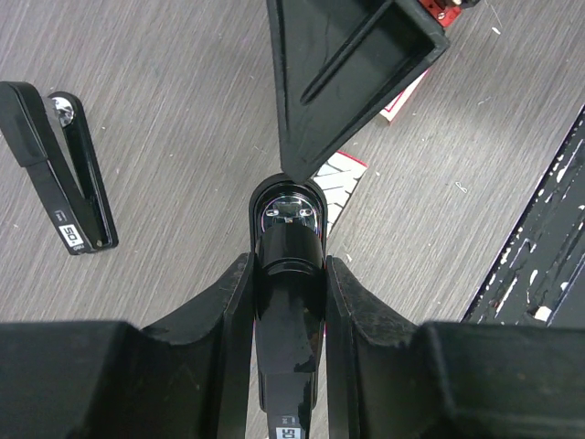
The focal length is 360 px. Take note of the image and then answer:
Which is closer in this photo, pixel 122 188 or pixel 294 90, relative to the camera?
pixel 294 90

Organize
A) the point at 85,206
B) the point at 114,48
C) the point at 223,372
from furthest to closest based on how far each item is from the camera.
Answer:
the point at 114,48
the point at 85,206
the point at 223,372

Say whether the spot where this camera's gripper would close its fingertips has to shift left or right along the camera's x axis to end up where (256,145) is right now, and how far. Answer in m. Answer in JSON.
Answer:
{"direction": "left", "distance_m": 0.031}

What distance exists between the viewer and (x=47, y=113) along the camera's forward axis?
0.965 feet

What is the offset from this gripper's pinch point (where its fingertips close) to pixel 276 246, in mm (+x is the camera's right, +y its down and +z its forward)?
(-4, -7, -15)

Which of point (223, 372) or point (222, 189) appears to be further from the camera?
point (222, 189)

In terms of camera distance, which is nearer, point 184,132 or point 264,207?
point 264,207

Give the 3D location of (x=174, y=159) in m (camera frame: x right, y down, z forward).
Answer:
(-0.109, -0.056, 0.330)

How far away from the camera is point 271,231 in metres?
0.144

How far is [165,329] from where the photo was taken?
71mm

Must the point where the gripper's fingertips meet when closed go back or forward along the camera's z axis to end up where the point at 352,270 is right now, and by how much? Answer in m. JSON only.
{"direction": "forward", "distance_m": 0.174}

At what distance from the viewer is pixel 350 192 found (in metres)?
0.316

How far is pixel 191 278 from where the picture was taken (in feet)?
1.093

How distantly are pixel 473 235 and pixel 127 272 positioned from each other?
31.8cm

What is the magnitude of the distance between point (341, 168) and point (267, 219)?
147mm

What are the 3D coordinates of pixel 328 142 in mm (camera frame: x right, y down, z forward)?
(15, -33, 153)

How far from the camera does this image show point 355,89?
14.1cm

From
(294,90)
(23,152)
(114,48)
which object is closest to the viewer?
(294,90)

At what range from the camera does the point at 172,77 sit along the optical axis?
327mm

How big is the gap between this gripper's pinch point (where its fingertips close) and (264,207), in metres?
0.042

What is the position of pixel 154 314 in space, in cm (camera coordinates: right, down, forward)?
(-13.1, 8.8, 33.7)

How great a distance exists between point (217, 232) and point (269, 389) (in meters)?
0.196

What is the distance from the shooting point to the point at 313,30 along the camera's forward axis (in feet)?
0.438

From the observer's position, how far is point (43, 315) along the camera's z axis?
344mm

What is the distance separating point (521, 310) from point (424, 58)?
283 millimetres

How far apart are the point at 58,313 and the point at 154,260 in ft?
0.366

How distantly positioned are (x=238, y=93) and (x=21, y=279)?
0.276m
